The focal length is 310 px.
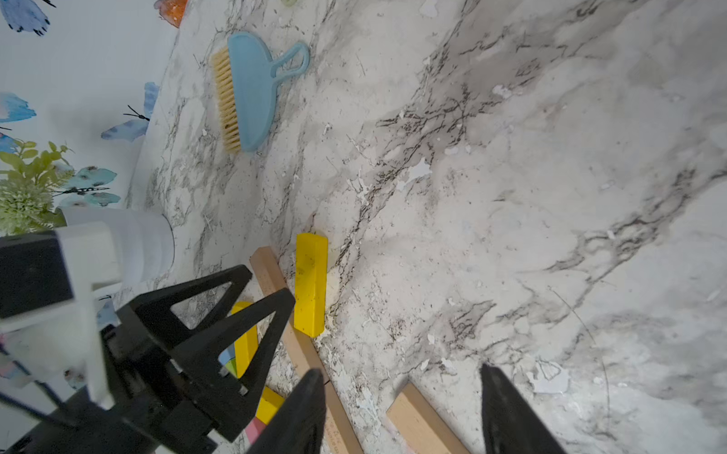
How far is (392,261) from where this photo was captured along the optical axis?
251 mm

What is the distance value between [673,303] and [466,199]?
0.12 metres

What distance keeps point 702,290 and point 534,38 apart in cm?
15.1

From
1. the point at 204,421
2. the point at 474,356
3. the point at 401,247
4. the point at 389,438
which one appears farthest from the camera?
the point at 389,438

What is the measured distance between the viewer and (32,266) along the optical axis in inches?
6.08

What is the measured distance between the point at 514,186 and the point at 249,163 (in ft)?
0.97

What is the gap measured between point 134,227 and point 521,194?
52.5cm

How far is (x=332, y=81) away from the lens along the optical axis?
0.27m

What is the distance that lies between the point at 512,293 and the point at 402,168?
0.377 feet

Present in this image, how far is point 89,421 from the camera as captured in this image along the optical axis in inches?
7.02

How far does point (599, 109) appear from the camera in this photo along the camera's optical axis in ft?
0.49

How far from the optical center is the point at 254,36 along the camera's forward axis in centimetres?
32.7

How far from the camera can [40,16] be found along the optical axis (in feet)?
1.34

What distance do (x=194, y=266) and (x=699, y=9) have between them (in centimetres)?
56.6

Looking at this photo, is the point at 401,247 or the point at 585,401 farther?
the point at 401,247

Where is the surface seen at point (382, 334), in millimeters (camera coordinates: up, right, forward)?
(-86, 18, 267)

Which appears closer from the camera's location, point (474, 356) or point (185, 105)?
point (474, 356)

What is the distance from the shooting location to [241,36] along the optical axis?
33.8 centimetres

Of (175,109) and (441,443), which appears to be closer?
(441,443)

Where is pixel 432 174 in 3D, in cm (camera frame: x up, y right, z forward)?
(3.6, 5.2, 21.9)

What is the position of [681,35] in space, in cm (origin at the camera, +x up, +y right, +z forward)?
(8.5, 15.1, 12.6)

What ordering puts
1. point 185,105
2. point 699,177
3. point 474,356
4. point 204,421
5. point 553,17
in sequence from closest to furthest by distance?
point 699,177 < point 553,17 < point 204,421 < point 474,356 < point 185,105

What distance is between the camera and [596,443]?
170mm
